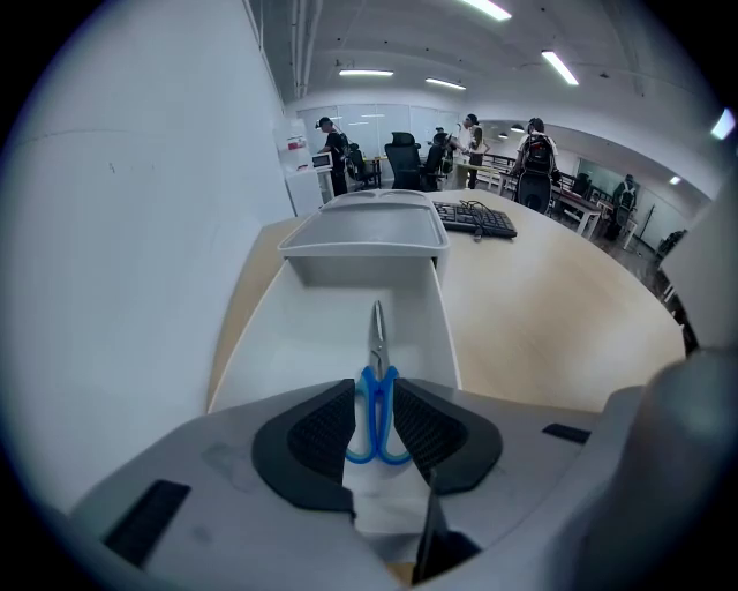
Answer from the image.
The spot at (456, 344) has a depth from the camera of 17 centimeters.
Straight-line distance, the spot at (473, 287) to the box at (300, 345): 23 centimeters.
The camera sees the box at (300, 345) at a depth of 17 centimeters.
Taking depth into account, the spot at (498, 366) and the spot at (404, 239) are 16 centimeters apart.
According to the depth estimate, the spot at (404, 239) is 17 centimeters from the camera.
